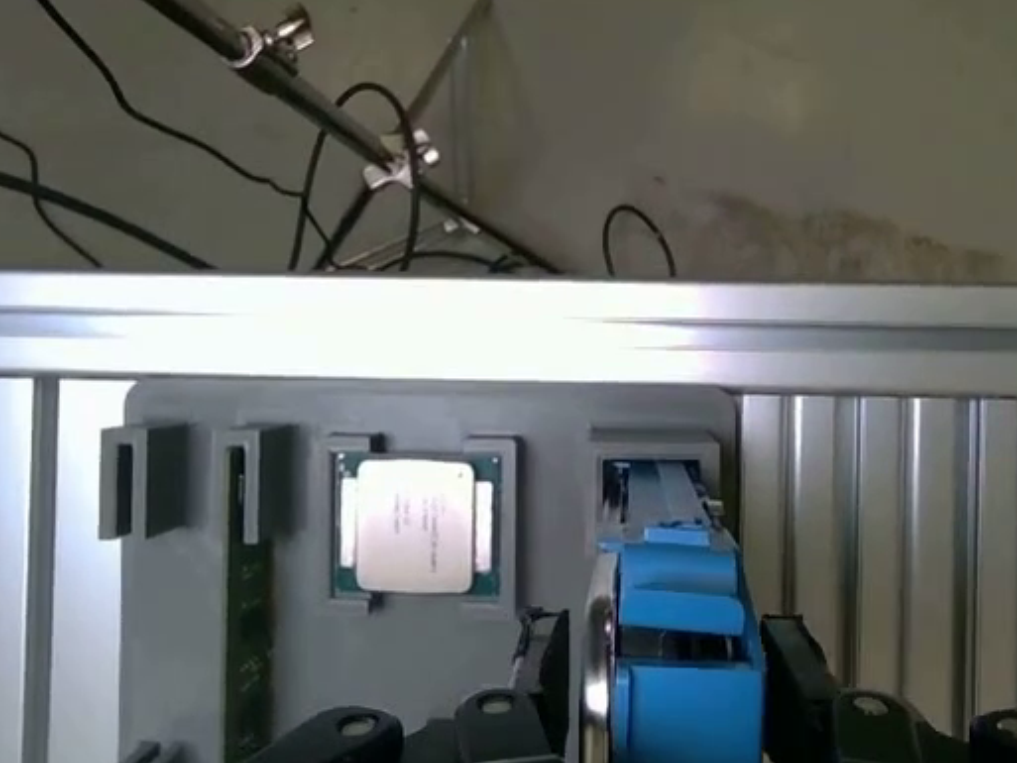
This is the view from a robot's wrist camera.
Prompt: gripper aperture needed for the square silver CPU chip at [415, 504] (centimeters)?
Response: 3.8 centimeters

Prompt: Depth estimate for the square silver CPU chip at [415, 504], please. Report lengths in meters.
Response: 0.246 meters

